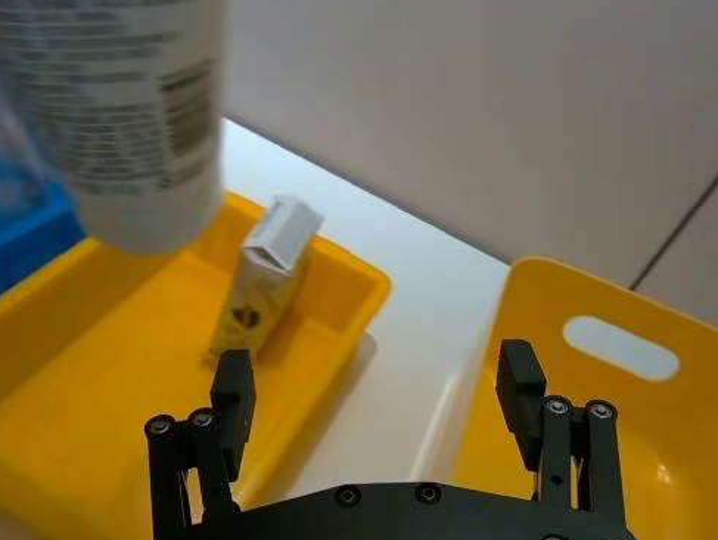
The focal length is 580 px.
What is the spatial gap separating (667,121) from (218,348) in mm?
382

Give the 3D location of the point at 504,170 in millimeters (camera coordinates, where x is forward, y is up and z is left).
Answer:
(536, 92, -134)

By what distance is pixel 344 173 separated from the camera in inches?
23.96

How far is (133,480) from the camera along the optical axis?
334mm

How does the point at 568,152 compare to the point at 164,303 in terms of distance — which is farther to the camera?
the point at 568,152

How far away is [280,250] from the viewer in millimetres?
344

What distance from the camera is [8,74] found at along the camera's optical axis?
12.1 centimetres

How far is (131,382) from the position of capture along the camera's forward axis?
375 mm

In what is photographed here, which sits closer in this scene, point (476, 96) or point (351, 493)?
point (351, 493)

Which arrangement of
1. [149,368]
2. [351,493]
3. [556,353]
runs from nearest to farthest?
[351,493] → [149,368] → [556,353]

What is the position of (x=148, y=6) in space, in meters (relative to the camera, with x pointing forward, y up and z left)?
(0.112, 0.051, 0.041)

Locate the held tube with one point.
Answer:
(100, 55)

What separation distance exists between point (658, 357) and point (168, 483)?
1.638 feet

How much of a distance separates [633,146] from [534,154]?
0.080 metres

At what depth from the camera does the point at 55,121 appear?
0.130 meters

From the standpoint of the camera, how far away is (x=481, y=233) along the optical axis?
1.912ft

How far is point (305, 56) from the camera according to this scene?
1.824ft

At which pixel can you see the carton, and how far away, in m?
(266,279), 0.343 m

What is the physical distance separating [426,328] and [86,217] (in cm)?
34.8
